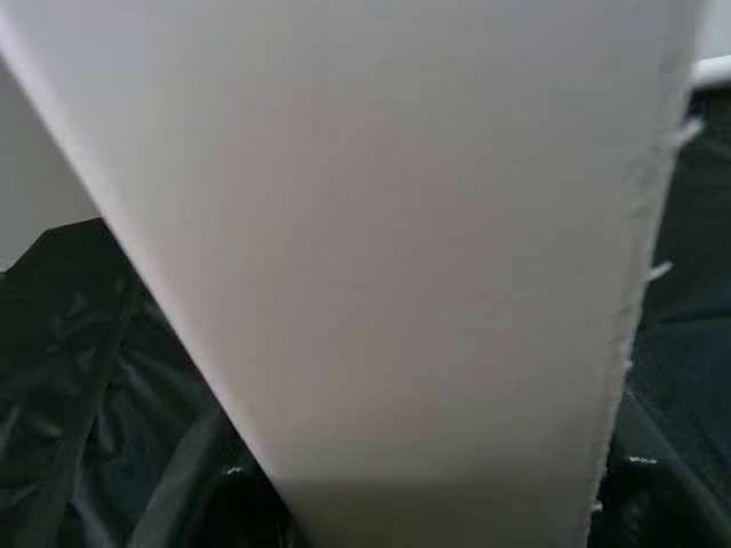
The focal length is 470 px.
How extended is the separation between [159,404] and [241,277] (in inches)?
10.03

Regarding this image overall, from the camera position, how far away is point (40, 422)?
0.896 feet

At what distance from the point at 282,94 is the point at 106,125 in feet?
0.060

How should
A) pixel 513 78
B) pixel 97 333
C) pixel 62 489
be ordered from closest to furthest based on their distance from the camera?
pixel 513 78
pixel 62 489
pixel 97 333

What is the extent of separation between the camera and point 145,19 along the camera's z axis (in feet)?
0.129

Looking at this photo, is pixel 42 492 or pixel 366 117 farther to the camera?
pixel 42 492

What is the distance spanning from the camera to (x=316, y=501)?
0.060 metres

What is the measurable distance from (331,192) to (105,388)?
0.299m

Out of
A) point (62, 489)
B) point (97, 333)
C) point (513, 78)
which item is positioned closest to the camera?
point (513, 78)

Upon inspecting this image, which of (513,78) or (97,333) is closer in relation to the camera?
(513,78)

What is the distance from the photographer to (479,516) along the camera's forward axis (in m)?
0.061

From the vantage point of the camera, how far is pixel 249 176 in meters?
0.047

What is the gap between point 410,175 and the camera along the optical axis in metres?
0.046

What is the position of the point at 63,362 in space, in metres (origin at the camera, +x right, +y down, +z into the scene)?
(-0.209, 0.060, 0.311)

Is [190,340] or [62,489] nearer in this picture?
[190,340]

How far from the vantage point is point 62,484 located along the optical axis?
24.0 cm

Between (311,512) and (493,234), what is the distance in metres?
0.043

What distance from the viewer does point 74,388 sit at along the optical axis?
29.1 centimetres

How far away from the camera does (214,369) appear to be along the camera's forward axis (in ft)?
0.181

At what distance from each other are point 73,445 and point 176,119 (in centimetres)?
28.3

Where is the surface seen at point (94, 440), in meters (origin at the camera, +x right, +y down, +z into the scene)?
(-0.156, 0.093, 0.258)

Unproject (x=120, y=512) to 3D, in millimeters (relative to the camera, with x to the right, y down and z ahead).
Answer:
(-123, 116, 224)

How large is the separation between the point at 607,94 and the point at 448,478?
0.046 metres
